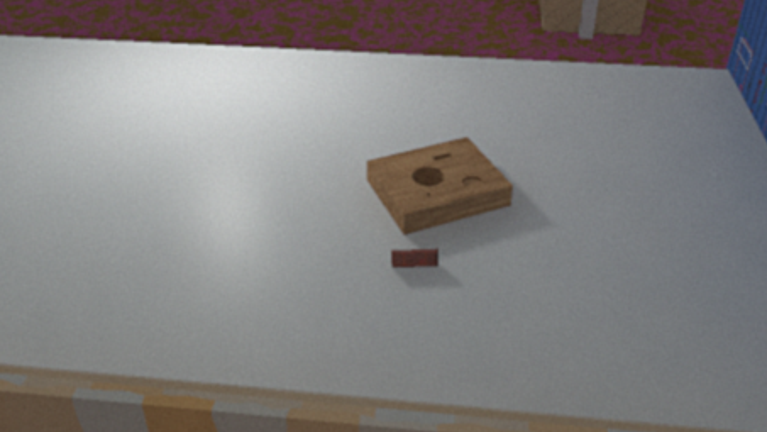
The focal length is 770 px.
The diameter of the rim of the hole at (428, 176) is 5.0 cm.
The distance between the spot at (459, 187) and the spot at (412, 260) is 15.4 cm.
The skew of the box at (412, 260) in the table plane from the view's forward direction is 88°.
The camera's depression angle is 38°.
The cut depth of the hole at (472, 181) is 0.6 cm.
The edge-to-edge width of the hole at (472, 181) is 3.1 cm.
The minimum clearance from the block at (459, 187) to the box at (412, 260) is 6.1 cm.
